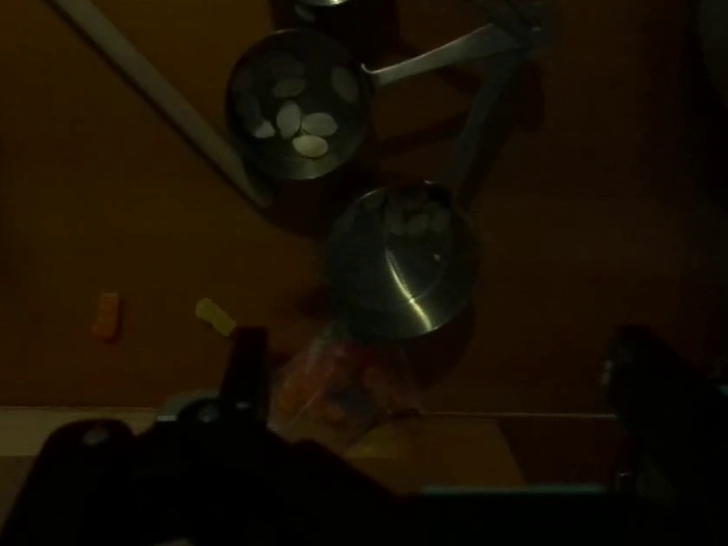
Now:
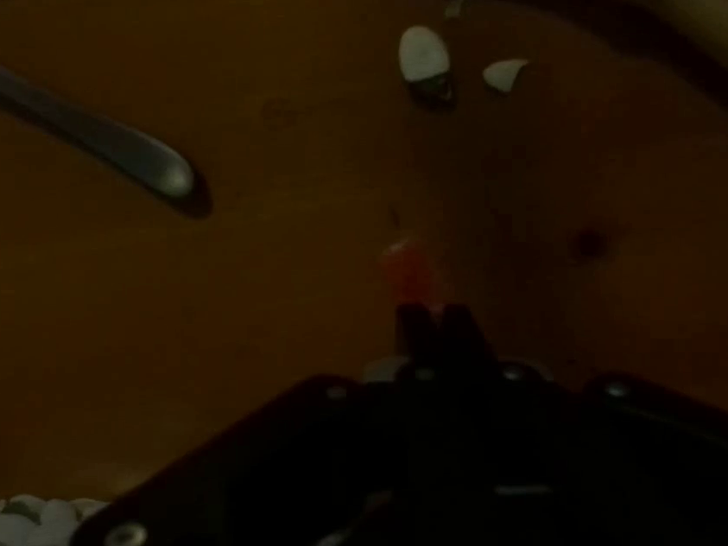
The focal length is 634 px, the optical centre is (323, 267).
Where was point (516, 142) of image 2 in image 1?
out of view
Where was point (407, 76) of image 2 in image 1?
out of view
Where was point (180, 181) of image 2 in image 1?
out of view
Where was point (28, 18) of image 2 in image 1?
out of view
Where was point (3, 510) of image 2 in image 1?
out of view
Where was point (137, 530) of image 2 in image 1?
on the gripper
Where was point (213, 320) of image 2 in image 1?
out of view
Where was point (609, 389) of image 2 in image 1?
on the gripper
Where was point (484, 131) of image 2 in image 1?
out of view
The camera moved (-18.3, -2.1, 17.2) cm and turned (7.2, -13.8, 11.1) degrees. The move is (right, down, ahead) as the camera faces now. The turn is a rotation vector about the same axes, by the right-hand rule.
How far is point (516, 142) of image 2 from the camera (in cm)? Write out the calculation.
In image 1: out of view, so can't triangulate
Depth ≈ 18.3 cm
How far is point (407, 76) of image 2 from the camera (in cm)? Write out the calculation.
In image 1: out of view, so can't triangulate
Depth ≈ 18.0 cm
